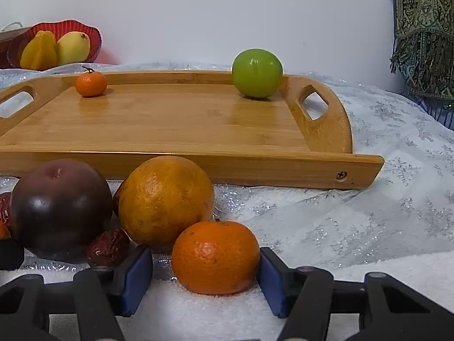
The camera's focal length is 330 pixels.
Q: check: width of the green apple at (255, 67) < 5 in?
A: Yes
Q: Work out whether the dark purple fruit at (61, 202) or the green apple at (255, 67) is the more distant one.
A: The green apple
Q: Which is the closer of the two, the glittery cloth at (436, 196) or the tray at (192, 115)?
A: The glittery cloth
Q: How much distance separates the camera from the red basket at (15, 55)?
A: 23.5 in
